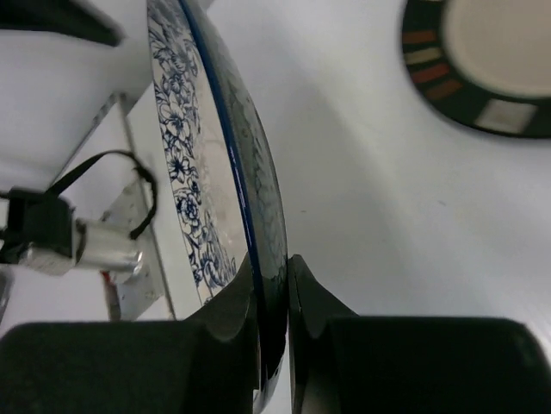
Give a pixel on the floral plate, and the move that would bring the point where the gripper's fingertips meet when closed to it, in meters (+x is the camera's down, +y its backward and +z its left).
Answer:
(195,164), offset (-0.051, -0.064, 0.052)

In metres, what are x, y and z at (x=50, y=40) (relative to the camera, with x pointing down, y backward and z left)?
(-0.285, -0.560, 0.387)

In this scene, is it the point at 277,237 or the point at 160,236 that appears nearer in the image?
the point at 277,237

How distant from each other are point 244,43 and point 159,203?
0.823 ft

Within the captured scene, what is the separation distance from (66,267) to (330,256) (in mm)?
316

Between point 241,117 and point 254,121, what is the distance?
0.01 metres

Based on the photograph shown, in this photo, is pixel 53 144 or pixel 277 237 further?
pixel 53 144

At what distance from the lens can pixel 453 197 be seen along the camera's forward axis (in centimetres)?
25.2

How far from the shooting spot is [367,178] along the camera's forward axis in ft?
0.98

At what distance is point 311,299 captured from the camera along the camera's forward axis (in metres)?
0.09

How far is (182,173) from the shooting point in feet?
0.72

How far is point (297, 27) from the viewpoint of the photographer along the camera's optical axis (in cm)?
39.6

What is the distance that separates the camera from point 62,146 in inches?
28.42

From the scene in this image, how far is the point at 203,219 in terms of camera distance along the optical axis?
0.22 meters

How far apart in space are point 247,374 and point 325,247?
0.24 meters

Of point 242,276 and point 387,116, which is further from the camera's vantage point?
point 387,116

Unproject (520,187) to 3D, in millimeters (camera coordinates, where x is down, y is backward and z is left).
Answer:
(-16, -227, -162)

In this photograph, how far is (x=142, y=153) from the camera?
21.65 inches
